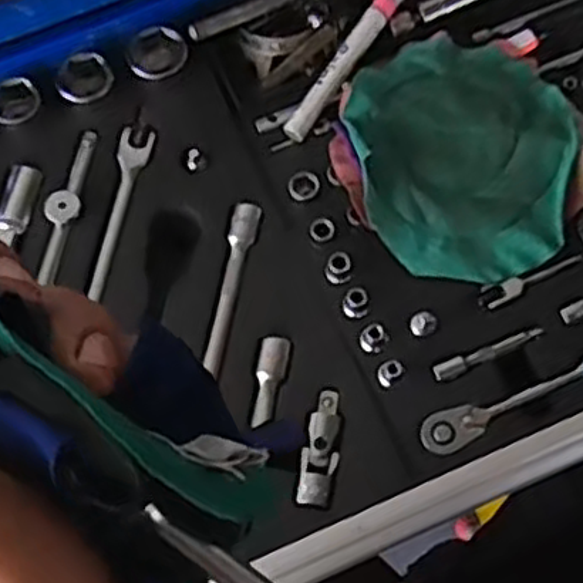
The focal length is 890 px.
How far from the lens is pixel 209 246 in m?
0.591

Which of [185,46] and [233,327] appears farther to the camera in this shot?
[185,46]

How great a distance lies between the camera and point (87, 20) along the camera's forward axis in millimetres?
654

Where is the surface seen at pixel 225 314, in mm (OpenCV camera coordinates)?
(-42, 16, 566)

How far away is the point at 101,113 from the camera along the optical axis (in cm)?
63.2

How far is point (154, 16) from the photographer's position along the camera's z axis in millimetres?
647

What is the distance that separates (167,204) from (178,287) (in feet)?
0.204

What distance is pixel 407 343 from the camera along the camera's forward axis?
0.547m

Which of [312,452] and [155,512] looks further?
[312,452]

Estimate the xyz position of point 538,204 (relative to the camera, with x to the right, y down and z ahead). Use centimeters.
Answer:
(15.8, -5.5, 57.6)

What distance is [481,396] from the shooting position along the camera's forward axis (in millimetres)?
538

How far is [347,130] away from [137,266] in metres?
0.160

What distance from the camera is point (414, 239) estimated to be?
56.2 cm

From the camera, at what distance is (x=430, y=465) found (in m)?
0.519

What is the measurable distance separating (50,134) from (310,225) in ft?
0.636

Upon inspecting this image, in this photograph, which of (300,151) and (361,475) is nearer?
(361,475)

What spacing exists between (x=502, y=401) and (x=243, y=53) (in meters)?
0.304

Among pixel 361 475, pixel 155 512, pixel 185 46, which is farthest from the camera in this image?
pixel 185 46

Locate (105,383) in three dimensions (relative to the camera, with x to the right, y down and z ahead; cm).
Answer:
(-4.4, 2.2, 21.0)

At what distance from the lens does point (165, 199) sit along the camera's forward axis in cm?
60.8

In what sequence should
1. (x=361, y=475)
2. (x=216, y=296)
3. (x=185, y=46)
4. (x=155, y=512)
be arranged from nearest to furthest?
(x=155, y=512) → (x=361, y=475) → (x=216, y=296) → (x=185, y=46)

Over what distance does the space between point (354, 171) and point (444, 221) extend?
64 millimetres

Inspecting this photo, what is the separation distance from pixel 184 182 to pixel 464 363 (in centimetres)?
22.4
